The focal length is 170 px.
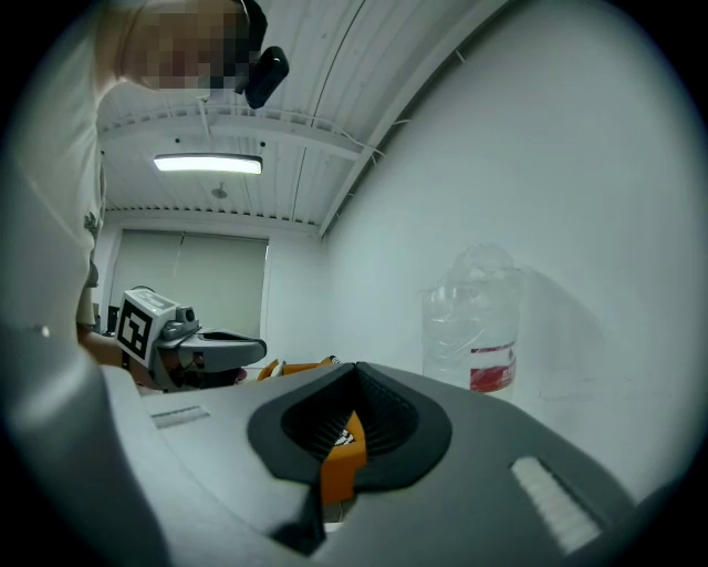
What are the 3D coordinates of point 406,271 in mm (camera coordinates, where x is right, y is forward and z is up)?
(325, 1069, 65)

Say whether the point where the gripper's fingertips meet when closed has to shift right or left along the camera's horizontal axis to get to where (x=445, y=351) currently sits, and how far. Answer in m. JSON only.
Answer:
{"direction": "right", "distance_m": 0.216}

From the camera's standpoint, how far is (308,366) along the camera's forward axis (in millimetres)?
2159

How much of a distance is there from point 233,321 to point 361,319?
2.525 meters

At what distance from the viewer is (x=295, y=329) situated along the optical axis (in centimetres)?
271.1

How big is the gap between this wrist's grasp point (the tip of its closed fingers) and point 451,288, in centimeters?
35.1

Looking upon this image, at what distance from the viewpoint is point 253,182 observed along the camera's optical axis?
1925 millimetres

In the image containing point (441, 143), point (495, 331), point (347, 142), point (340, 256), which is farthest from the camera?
point (340, 256)

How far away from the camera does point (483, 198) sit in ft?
1.932

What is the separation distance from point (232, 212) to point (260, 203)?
705 mm

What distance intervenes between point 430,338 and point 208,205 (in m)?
3.662

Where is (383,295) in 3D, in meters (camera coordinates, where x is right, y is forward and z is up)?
(0.208, 1.297, -0.104)

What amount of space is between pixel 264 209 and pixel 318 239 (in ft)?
3.717

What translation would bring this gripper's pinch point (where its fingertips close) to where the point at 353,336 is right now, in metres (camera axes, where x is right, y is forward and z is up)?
(-0.028, 1.618, -0.521)

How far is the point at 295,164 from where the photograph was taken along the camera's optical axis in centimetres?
173.9

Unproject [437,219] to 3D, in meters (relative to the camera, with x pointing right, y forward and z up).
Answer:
(0.447, 0.846, 0.344)

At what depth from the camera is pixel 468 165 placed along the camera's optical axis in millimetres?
647

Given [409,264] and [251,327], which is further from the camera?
[251,327]

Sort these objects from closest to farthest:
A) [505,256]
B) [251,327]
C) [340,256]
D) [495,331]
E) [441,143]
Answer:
[495,331] → [505,256] → [441,143] → [340,256] → [251,327]

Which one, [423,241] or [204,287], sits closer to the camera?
[423,241]

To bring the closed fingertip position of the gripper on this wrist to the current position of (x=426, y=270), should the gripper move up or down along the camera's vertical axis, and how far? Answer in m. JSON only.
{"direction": "up", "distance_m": 0.116}

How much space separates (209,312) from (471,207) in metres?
3.841

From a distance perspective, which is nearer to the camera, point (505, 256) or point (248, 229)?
point (505, 256)

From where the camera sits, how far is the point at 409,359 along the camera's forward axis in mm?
945

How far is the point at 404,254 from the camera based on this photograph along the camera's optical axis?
3.624 feet

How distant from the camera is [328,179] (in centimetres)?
203.8

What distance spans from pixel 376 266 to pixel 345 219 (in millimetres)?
1234
